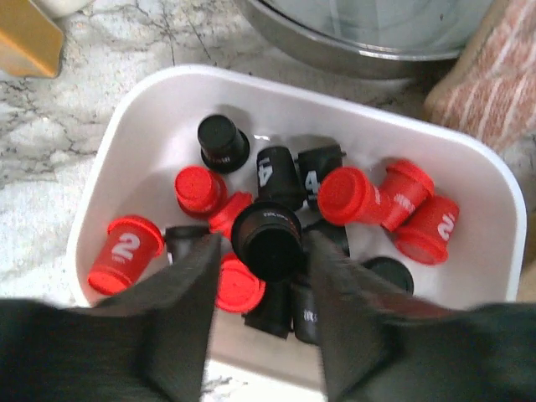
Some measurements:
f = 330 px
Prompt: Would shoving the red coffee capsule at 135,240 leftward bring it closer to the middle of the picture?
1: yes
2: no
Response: 2

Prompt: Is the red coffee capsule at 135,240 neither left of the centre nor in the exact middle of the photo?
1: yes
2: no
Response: 2

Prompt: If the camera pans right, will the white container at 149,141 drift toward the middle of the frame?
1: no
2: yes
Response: 1

